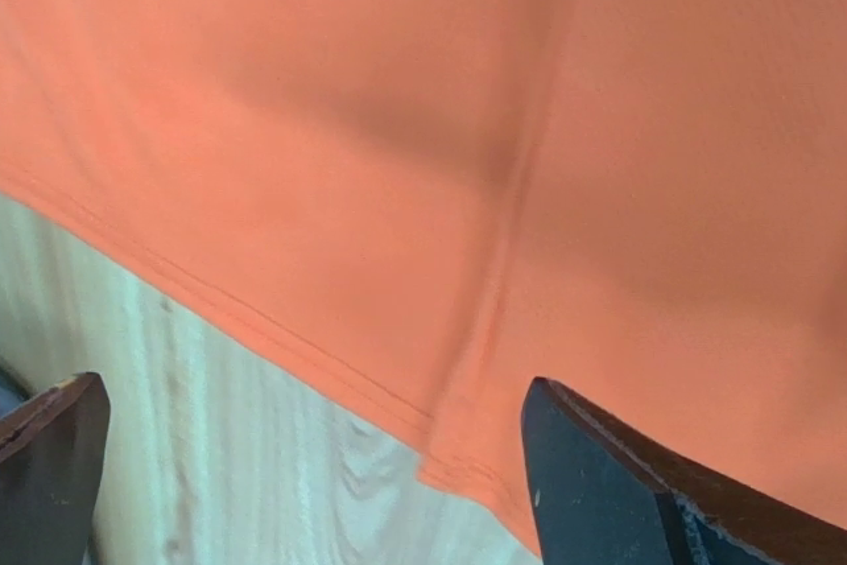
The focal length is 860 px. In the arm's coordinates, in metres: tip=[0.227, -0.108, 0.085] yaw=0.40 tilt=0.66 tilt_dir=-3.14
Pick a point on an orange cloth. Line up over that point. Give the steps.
Orange cloth: at (632, 103)
Where the gripper would land: (510, 215)
Error right in the picture ≈ 0.022 m
Error up in the picture ≈ 0.034 m
Picture right, in the arm's axes = (cos(yaw), sin(yaw)) = (cos(0.40), sin(0.40)) = (0.921, 0.389)
Picture up, in the arm's axes = (-sin(yaw), cos(yaw)) = (-0.389, 0.921)
Move = error right × picture right + error up × picture up = 0.022 × (0.921, 0.389) + 0.034 × (-0.389, 0.921) = (0.007, 0.040) m
New position = tip + move = (0.227, -0.108) + (0.007, 0.040) = (0.234, -0.068) m
Length of the move = √(0.007² + 0.040²) = 0.041 m
Lined up before the move (within 0.02 m)? 0.041 ≥ 0.02, so no
